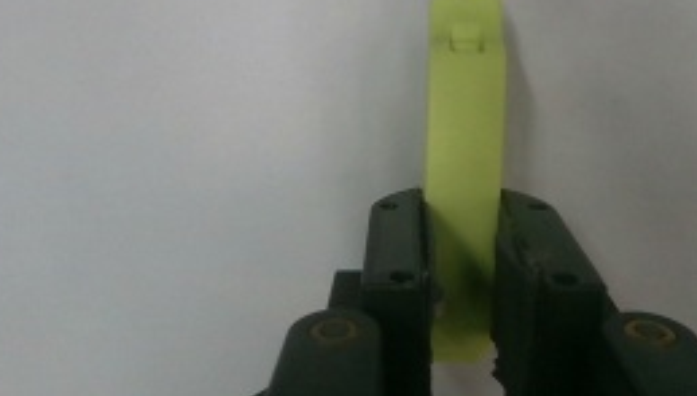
Given 2 in, is the yellow-green strip at (464, 144) nearer the camera than that? True or false?

False.

Compute the depth of point (71, 375) in camera coordinates. In inches, please.

5.0

How far away does point (205, 348) sit from the point where this was shot? In inches, please.

4.9

Compute the depth of point (211, 106) in camera coordinates. In inches, please.

4.8

Can you tell how far point (30, 394) is from the camera? In inches, please.

5.1

